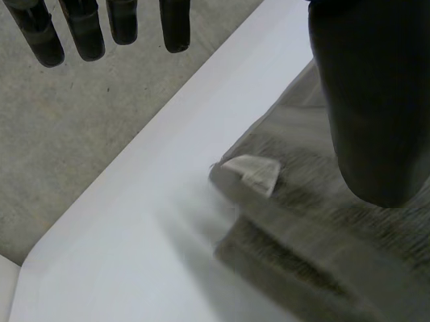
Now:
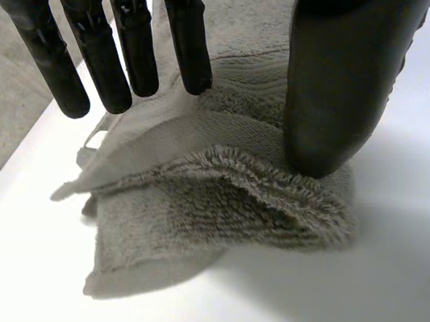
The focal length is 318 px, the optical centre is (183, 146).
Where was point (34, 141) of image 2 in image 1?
[196, 89]
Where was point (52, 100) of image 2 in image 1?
[213, 54]
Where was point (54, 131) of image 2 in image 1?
[223, 79]
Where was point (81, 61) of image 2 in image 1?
[247, 18]
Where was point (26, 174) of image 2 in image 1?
[193, 117]
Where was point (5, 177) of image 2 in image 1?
[164, 119]
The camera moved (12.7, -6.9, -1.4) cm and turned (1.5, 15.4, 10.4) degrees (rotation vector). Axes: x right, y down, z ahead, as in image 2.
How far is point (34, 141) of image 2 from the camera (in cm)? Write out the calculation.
Same point in image 1: (196, 89)
Lens distortion: small
Corrected for the turn = (196, 89) rotated by (-1.5, -15.4, -10.4) degrees = (100, 102)
Shift in x = 100 - 34 = 66 px
Pixels from centre = 100 - 183 = -83 px
Depth = (focal length * move right - pixels from centre * move ahead) / shift = (318 * 12.7 - (-83) * (-1.4)) / 66 = (4038.6 - 116.2) / 66 = 3922.4 / 66 = 59.4 cm
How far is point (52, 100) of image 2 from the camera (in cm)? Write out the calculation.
Same point in image 1: (213, 54)
Lens distortion: small
Corrected for the turn = (213, 54) rotated by (-1.5, -15.4, -10.4) degrees = (111, 65)
Shift in x = 111 - 52 = 59 px
Pixels from centre = 111 - 183 = -72 px
Depth = (focal length * move right - pixels from centre * move ahead) / shift = (318 * 12.7 - (-72) * (-1.4)) / 59 = (4038.6 - 100.8) / 59 = 3937.8 / 59 = 66.7 cm
